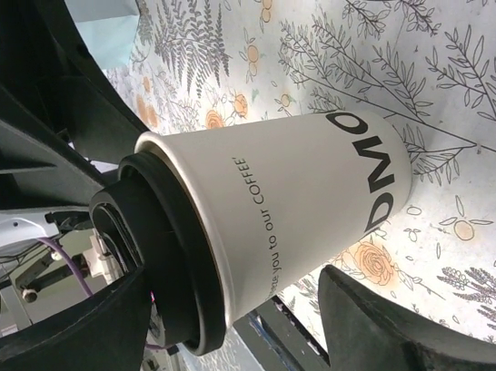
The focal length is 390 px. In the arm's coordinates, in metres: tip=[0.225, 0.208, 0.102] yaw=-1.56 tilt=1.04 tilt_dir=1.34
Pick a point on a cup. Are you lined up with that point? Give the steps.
Cup: pixel (296, 181)
Going straight down, the gripper lands at: (371, 211)
Gap right in the picture ≈ -0.005 m
Gap up in the picture ≈ 0.027 m
Picture right, in the arm's axes = (cos(yaw), sin(yaw)) = (cos(-1.56), sin(-1.56)) = (0.011, -1.000)
Picture up, in the arm's axes = (-sin(yaw), cos(yaw)) = (1.000, 0.011)
Move = gap right × picture right + gap up × picture up = -0.005 × (0.011, -1.000) + 0.027 × (1.000, 0.011) = (0.027, 0.005) m
Goal = tip + move = (0.225, 0.208) + (0.027, 0.005) = (0.252, 0.213) m
Length of the move = √(0.027² + 0.005²) = 0.027 m
Lined up (within 0.02 m)? 0.027 ≥ 0.02, so no
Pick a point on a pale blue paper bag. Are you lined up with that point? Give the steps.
Pale blue paper bag: pixel (106, 18)
Going straight down, the gripper lands at: (371, 211)
Gap right in the picture ≈ -0.359 m
Gap up in the picture ≈ 0.025 m
Picture right, in the arm's axes = (cos(yaw), sin(yaw)) = (cos(-1.56), sin(-1.56)) = (0.011, -1.000)
Picture up, in the arm's axes = (-sin(yaw), cos(yaw)) = (1.000, 0.011)
Move = gap right × picture right + gap up × picture up = -0.359 × (0.011, -1.000) + 0.025 × (1.000, 0.011) = (0.021, 0.359) m
Goal = tip + move = (0.225, 0.208) + (0.021, 0.359) = (0.246, 0.567) m
Length of the move = √(0.021² + 0.359²) = 0.360 m
Lined up (within 0.02 m)? 0.360 ≥ 0.02, so no
